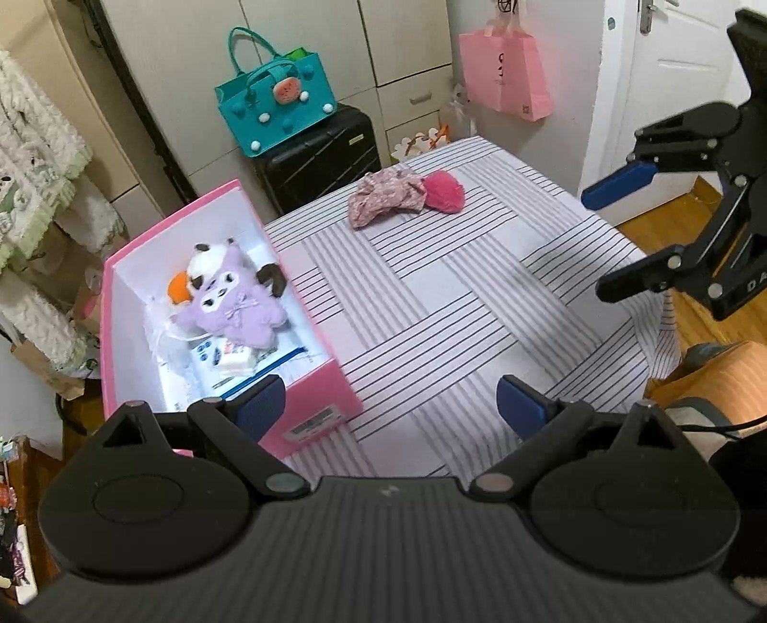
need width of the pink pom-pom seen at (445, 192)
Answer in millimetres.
Around 49 millimetres, I'd say.
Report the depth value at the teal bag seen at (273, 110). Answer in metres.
It's about 0.800 metres away.
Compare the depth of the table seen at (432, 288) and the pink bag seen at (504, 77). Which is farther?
The pink bag is further away.
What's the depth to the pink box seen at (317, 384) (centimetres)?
Roughly 23.0 centimetres from the viewpoint.
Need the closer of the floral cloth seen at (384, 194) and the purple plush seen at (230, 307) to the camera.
I'd say the purple plush.
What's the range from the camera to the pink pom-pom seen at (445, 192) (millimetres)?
It's about 423 millimetres away.
